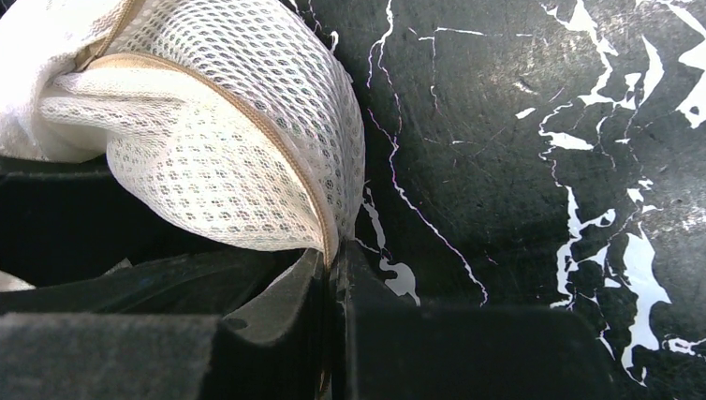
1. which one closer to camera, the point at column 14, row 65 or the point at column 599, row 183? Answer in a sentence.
The nearer one is the point at column 599, row 183.
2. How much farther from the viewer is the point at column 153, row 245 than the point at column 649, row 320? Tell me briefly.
by 2 inches
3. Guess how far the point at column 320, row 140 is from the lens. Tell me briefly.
Somewhere near 5 inches.
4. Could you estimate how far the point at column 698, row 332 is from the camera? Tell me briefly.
Around 5 inches.
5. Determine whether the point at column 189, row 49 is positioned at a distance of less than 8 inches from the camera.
yes
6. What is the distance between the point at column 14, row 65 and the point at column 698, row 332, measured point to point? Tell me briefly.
10 inches
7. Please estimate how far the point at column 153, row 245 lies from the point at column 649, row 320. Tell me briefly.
About 7 inches, straight-line.
